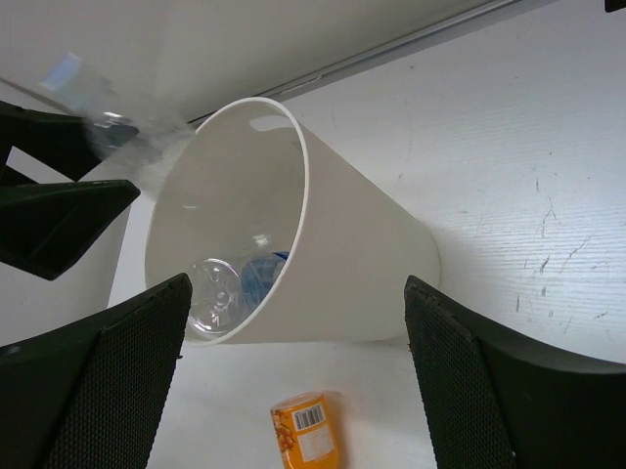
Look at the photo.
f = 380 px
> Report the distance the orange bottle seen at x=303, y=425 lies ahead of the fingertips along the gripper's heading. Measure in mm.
22 millimeters
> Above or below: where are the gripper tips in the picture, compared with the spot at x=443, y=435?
above
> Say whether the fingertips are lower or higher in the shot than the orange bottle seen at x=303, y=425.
higher
